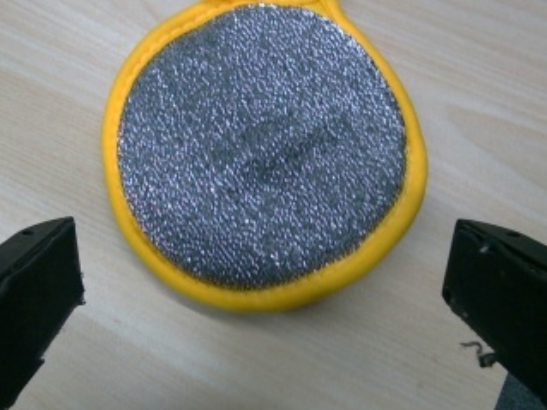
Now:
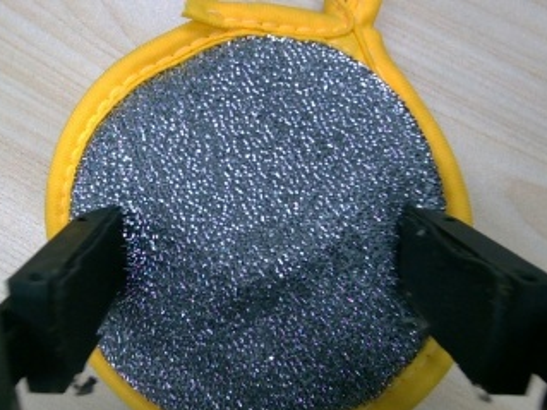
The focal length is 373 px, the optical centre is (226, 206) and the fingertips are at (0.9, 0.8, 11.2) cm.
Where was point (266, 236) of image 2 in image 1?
[265, 128]
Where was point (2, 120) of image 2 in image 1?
[66, 86]
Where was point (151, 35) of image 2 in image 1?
[174, 13]
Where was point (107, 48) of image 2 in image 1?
[142, 30]
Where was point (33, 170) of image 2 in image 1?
[89, 120]
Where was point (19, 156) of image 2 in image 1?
[79, 111]
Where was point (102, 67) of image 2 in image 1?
[138, 44]
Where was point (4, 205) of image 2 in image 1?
[67, 146]
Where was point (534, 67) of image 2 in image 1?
[459, 29]
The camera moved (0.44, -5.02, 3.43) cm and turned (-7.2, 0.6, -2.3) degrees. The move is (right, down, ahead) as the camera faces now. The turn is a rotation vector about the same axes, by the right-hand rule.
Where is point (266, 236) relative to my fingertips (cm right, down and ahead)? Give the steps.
Same point in image 1: (265, 128)
Lens distortion: small
Corrected for the turn = (265, 128) rotated by (7.2, -0.6, 2.3) degrees = (267, 79)
Shift in y = 79 - 236 = -157 px
Pixels from centre = 79 - 206 = -127 px
Depth = (focal length * move down - pixels from centre * move ahead) / shift = (373 * (-5.02) - (-127) * 3.43) / (-157) = (-1872.46 - (-435.61)) / (-157) = -1436.85 / (-157) = 9.2 cm
Right of the camera = (x - centre x) * depth / focal length = (266 - 226) * 9.2 / 373 = 1.0 cm
Down from the camera = (y - centre y) * depth / focal length = (236 - 206) * 9.2 / 373 = 0.7 cm
From the fingertips = (right, down, depth) - fingertips = (1.0, 0.7, 9.2) - (0.9, 0.8, 11.2) = (0.1, -0.1, -2.0) cm
Would closing now pinch that exact spot? yes
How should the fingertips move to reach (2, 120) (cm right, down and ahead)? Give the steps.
Same point in image 1: (66, 86)
Lens distortion: small
Corrected for the turn = (66, 86) rotated by (7.2, -0.6, 2.3) degrees = (59, 24)
Shift in y = 24 - 120 = -96 px
Pixels from centre = 24 - 206 = -182 px
Depth = (focal length * move down - pixels from centre * move ahead) / shift = (373 * (-5.02) - (-182) * 3.43) / (-96) = (-1872.46 - (-624.26)) / (-96) = -1248.2 / (-96) = 13.0 cm
Right of the camera = (x - centre x) * depth / focal length = (2 - 226) * 13.0 / 373 = -7.8 cm
Down from the camera = (y - centre y) * depth / focal length = (120 - 206) * 13.0 / 373 = -3.0 cm
From the fingertips = (right, down, depth) - fingertips = (-7.8, -3.0, 13.0) - (0.9, 0.8, 11.2) = (-8.7, -3.8, 1.8) cm
Would closing now pinch that exact spot? no
